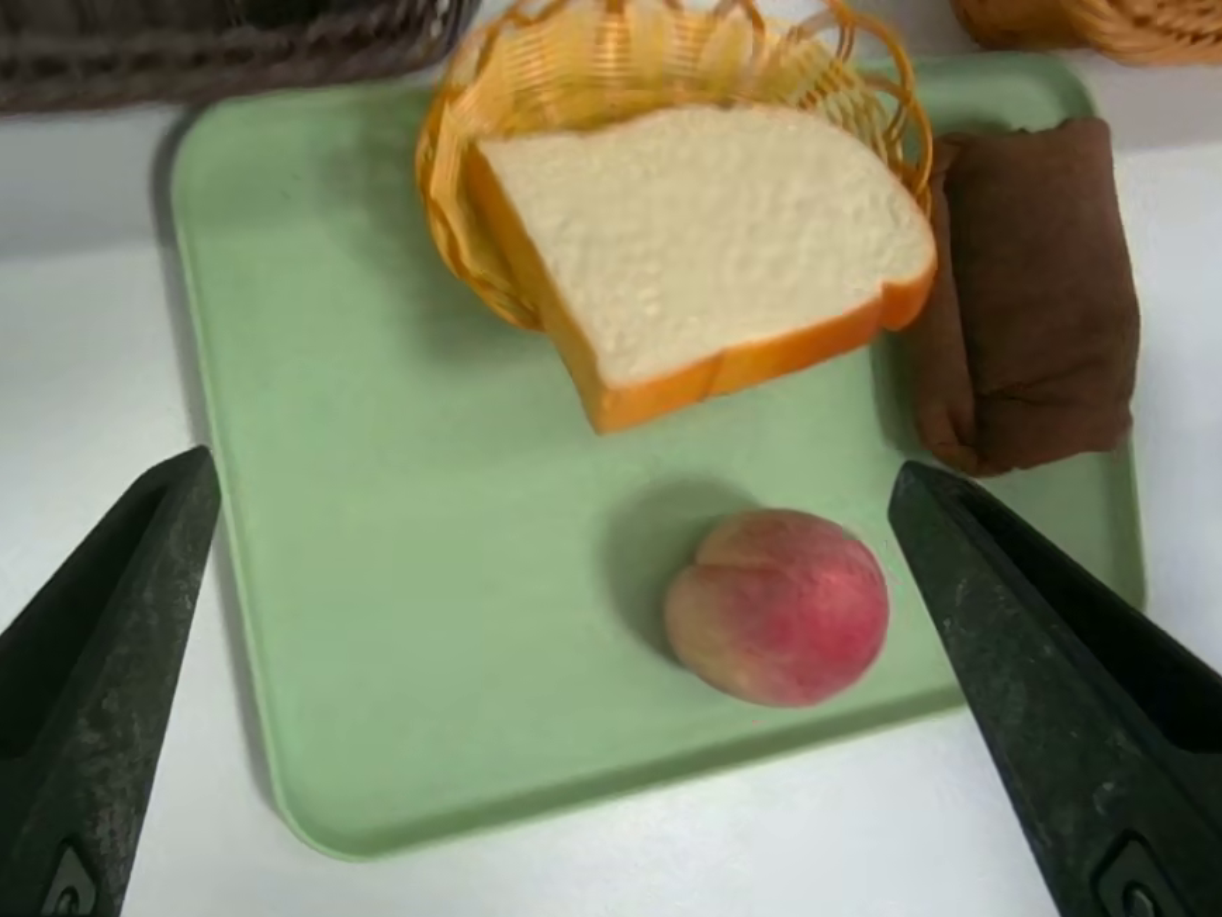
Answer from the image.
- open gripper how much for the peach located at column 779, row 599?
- ~6.8 cm
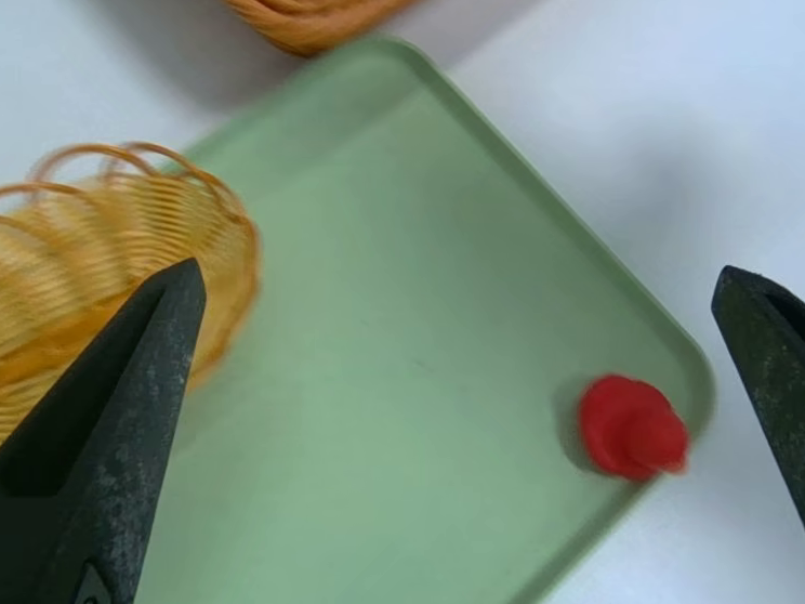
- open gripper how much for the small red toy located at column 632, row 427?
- ~4.2 cm
